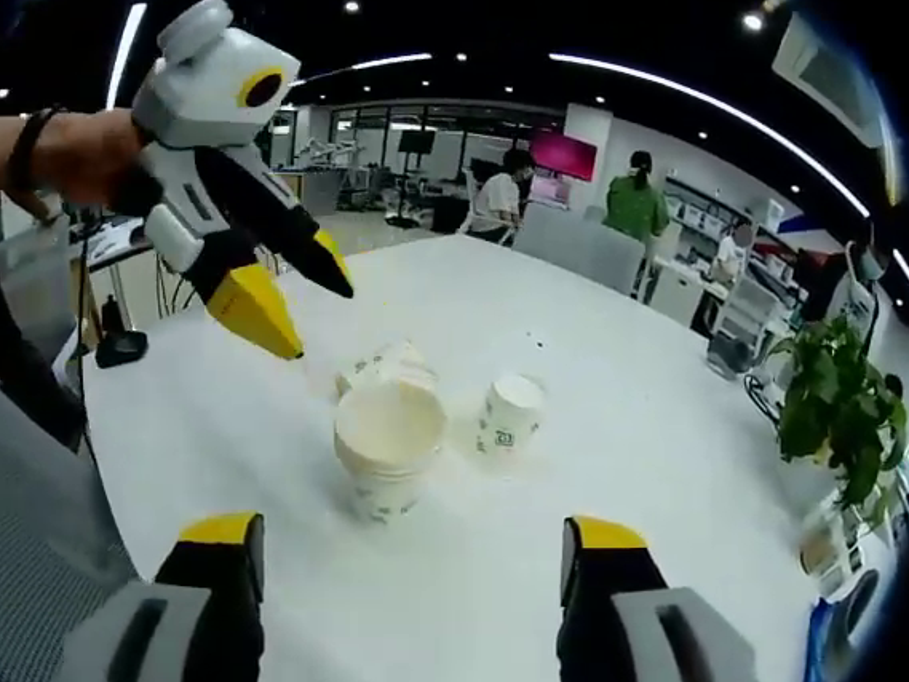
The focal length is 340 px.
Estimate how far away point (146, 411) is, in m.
0.30
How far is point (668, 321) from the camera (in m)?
0.80
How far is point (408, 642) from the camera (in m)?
0.17
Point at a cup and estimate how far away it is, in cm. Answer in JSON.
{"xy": [389, 422], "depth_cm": 21.5}
